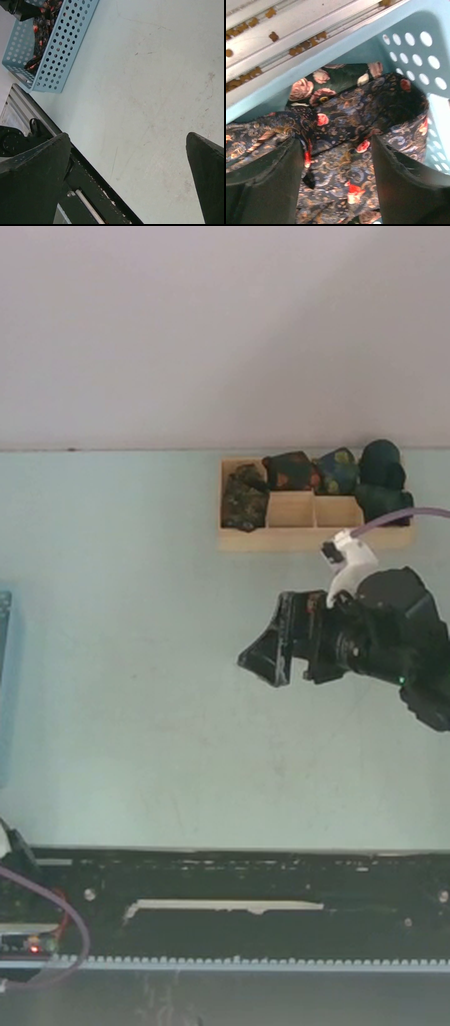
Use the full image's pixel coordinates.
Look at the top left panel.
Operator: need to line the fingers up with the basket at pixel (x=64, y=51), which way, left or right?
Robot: For alignment with the basket at pixel (x=64, y=51), the direction of travel is left.
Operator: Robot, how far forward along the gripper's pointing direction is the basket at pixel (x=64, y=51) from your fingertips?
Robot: Only counting the approach direction, the basket at pixel (x=64, y=51) is forward of the fingertip plane by 0.33 m.
